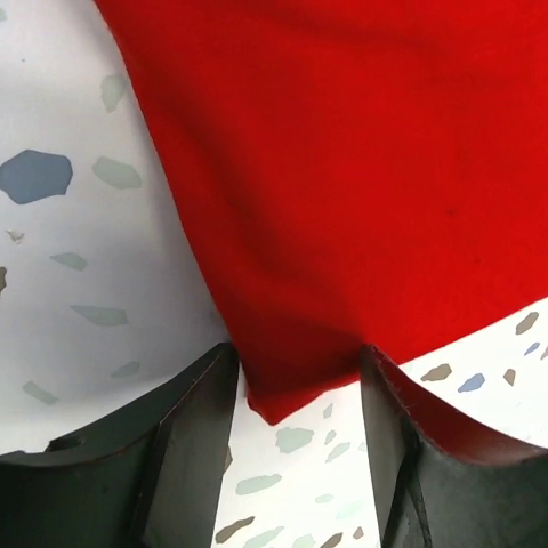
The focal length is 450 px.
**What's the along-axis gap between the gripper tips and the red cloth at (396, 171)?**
37 millimeters

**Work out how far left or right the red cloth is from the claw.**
right 32 millimeters

